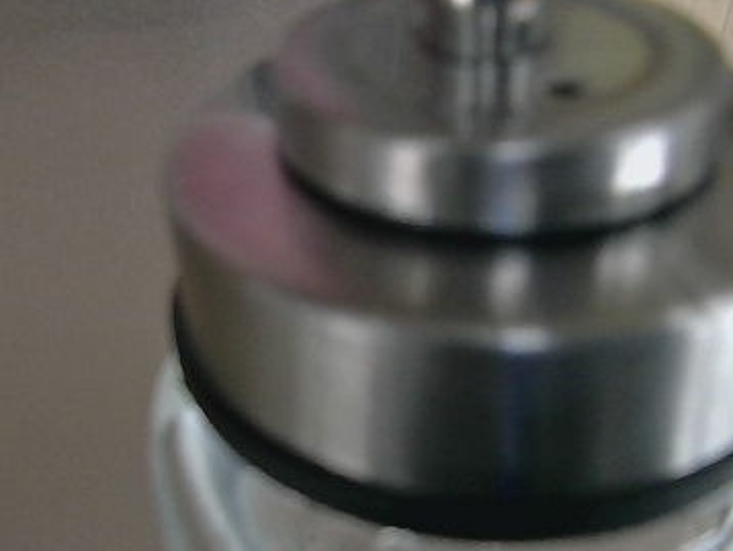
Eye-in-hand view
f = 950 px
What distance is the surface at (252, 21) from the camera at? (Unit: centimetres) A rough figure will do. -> ~27 centimetres
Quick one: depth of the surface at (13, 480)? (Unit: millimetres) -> ~289 millimetres
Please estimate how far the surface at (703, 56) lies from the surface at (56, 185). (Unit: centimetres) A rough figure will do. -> ~24 centimetres
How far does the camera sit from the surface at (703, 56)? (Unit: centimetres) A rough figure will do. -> ~36 centimetres
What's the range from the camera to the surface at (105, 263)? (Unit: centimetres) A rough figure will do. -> ~27 centimetres
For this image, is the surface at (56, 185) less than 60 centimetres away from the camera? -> Yes
